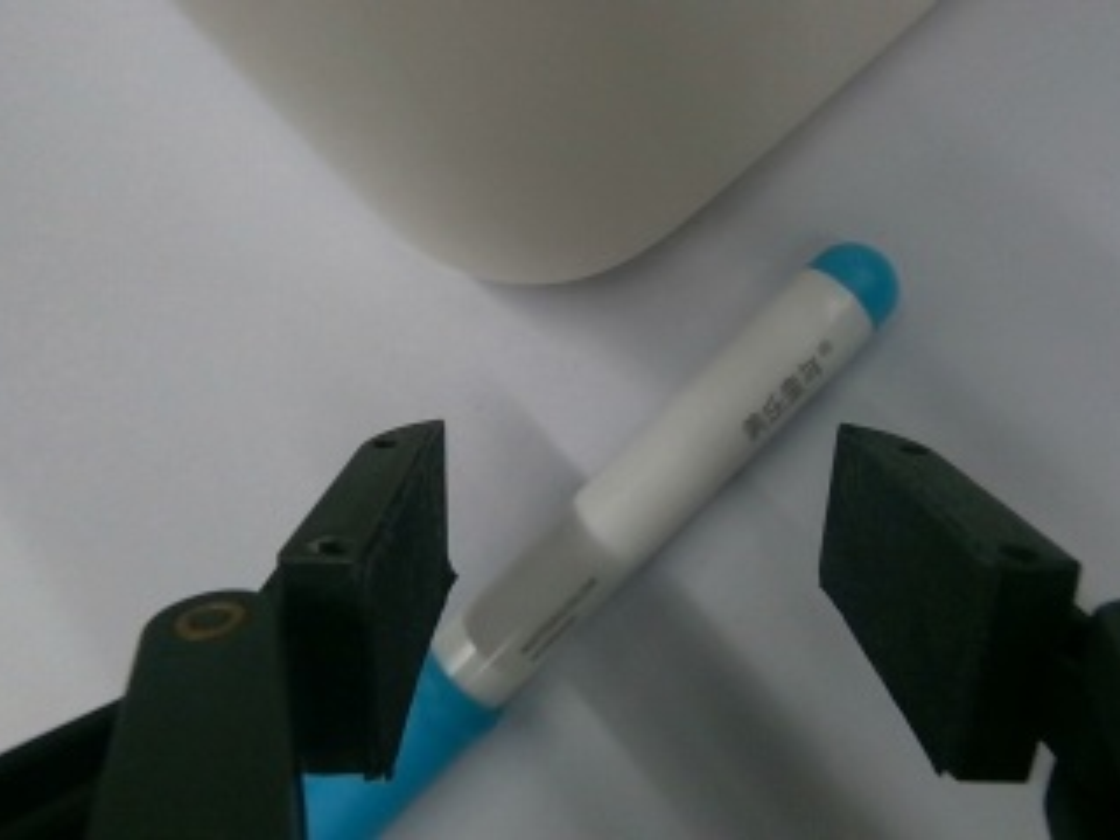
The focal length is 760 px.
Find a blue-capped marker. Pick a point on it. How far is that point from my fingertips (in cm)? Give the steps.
Where the fingertips would meet: at (623, 464), depth ~ 11.2 cm
Blue-capped marker: at (817, 323), depth ~ 11.3 cm
Forward = object depth - fingertip depth = 11.3 - 11.2 = 0.1 cm
Right of the fingertips ~ 2.9 cm
Down from the fingertips ~ -2.1 cm
Distance = sqrt(forward**2 + right**2 + down**2) = sqrt(0.1**2 + 2.9**2 + (-2.1)**2) = 3.6 cm
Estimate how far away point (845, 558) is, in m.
0.090
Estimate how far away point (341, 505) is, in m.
0.077
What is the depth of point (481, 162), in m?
0.088
